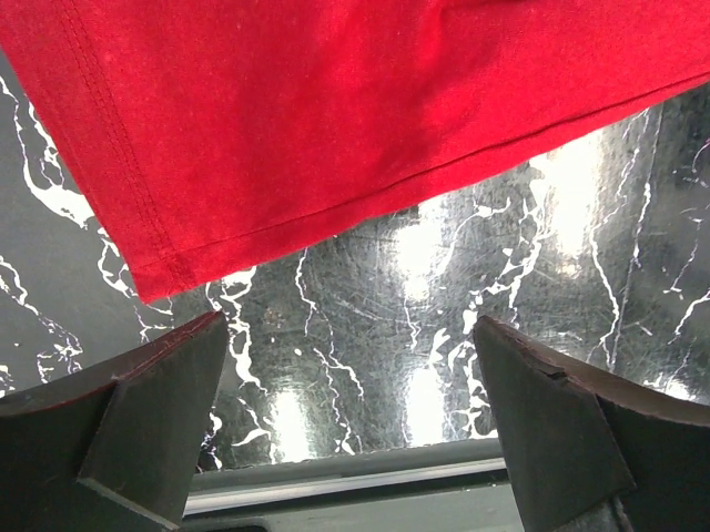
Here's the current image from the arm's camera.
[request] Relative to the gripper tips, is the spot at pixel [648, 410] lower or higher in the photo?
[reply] Lower.
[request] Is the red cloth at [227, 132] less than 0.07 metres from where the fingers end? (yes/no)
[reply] No.
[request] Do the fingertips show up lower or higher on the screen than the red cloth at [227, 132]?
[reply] Lower.
